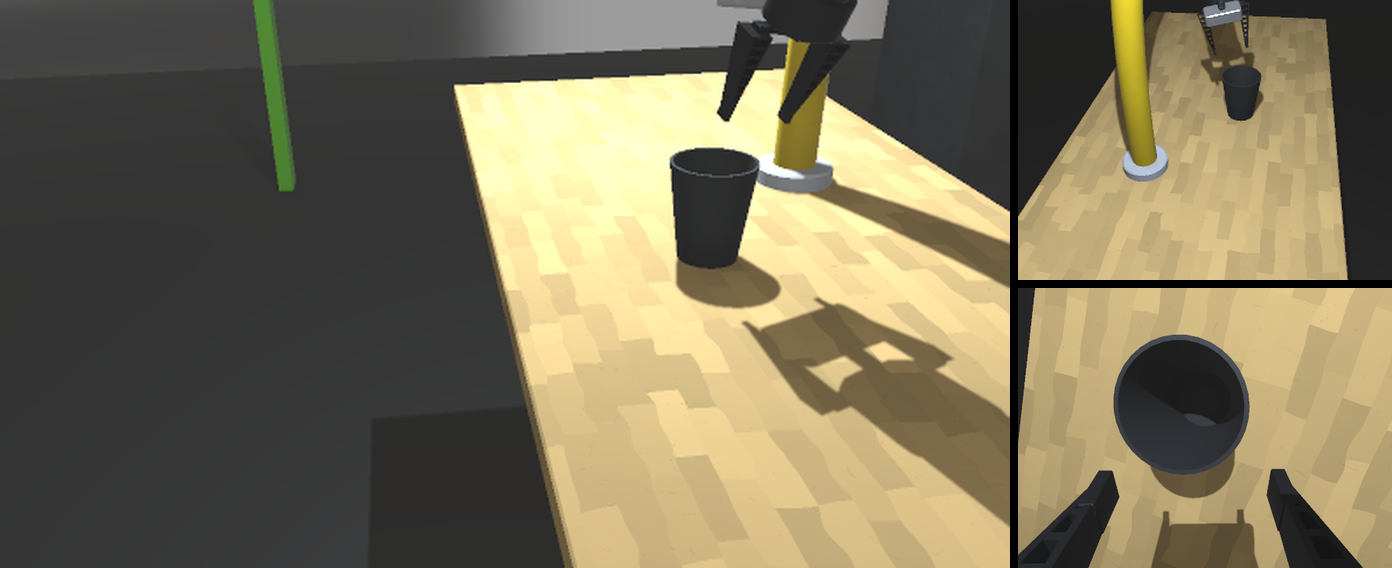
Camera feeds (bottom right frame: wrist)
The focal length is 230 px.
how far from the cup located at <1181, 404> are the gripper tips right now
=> 15.0 cm
